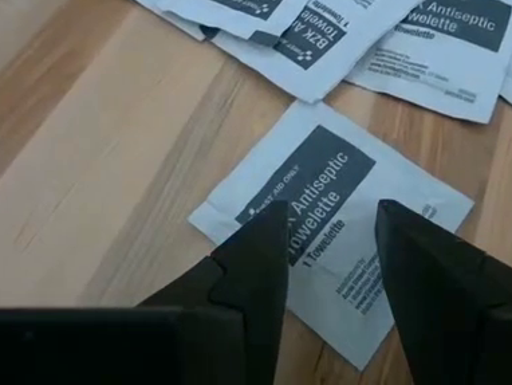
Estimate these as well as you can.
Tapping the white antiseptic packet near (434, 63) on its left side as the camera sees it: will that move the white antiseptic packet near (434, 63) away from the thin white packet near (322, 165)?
Yes
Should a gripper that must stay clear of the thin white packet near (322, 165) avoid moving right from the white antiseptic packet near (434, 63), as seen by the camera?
No
